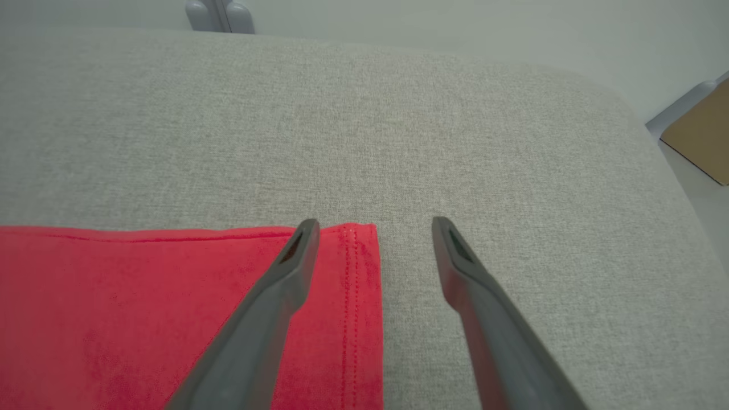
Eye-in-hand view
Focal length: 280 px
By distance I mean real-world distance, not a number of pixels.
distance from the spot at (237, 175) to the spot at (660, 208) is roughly three hundred four millimetres
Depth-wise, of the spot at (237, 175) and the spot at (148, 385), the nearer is the spot at (148, 385).
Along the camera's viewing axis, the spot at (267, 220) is one hundred fifty-four millimetres out.
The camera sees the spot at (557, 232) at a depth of one hundred seventy-seven millimetres.
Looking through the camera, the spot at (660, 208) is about two hundred three millimetres away.
